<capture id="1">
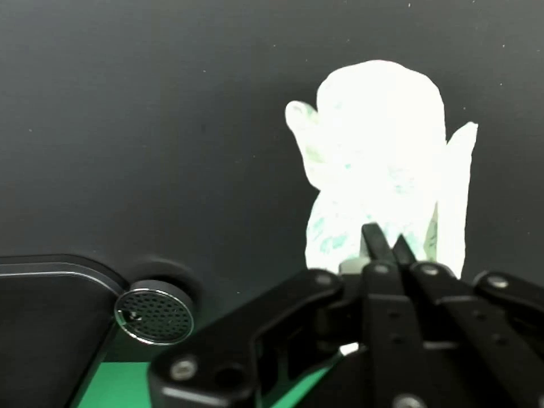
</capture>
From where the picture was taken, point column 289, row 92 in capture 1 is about 369 mm away.
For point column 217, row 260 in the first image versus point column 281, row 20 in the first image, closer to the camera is point column 281, row 20 in the first image.
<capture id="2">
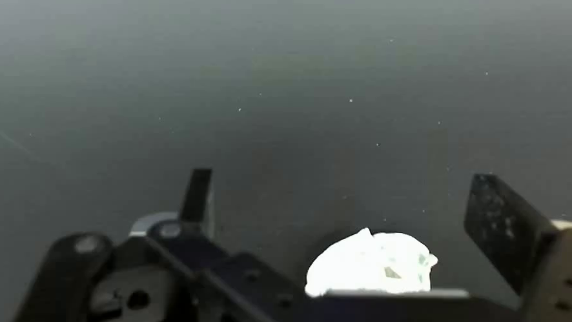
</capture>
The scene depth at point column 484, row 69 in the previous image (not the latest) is 340 mm.
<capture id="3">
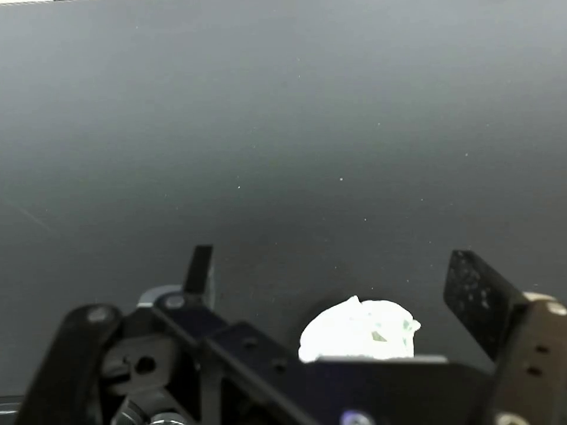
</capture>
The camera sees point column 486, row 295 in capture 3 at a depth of 139 mm.
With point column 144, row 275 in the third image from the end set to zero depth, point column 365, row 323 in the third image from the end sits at -410 mm.
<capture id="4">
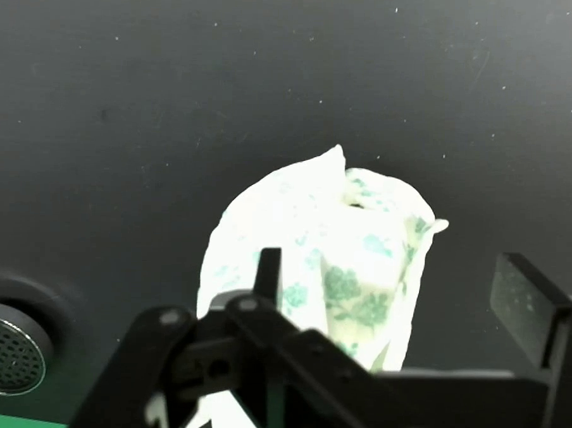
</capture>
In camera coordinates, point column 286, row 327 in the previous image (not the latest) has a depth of 578 mm.
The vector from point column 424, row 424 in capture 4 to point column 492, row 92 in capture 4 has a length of 278 mm.
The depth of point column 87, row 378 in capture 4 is 452 mm.
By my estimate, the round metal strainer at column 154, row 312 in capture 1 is 497 mm from the camera.
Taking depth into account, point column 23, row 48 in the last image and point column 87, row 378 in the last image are 302 mm apart.
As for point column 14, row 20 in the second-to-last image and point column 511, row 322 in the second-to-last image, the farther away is point column 14, row 20 in the second-to-last image.
